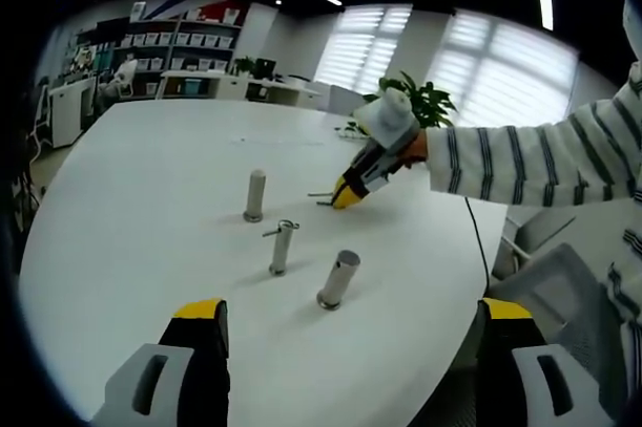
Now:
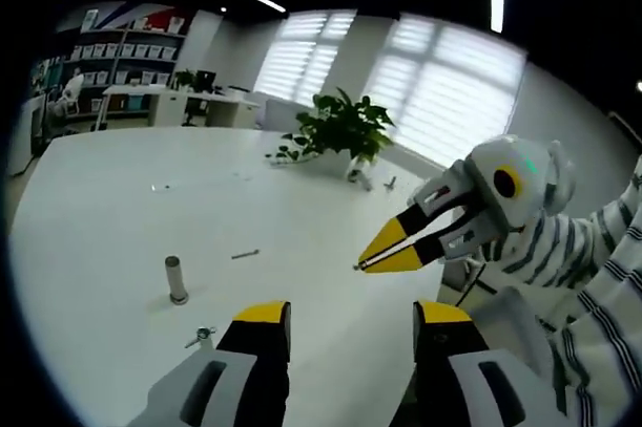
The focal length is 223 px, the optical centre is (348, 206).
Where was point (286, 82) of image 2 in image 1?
[346, 73]
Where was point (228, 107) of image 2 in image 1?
[289, 94]
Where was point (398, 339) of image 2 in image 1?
[460, 288]
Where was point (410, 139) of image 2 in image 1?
hidden
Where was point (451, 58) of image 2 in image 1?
[507, 54]
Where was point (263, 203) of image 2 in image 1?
[335, 162]
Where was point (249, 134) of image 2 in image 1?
[316, 113]
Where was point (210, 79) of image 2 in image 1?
[270, 67]
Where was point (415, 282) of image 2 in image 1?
[474, 247]
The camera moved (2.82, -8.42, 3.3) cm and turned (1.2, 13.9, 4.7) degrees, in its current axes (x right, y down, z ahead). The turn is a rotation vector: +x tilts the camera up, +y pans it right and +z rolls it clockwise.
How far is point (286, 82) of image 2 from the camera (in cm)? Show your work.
Same point in image 1: (346, 73)
Lens distortion: too large to triangulate
Estimated depth ≈ 324.0 cm
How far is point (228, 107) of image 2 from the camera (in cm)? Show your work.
Same point in image 1: (289, 94)
Lens distortion: too large to triangulate
Estimated depth ≈ 274.3 cm
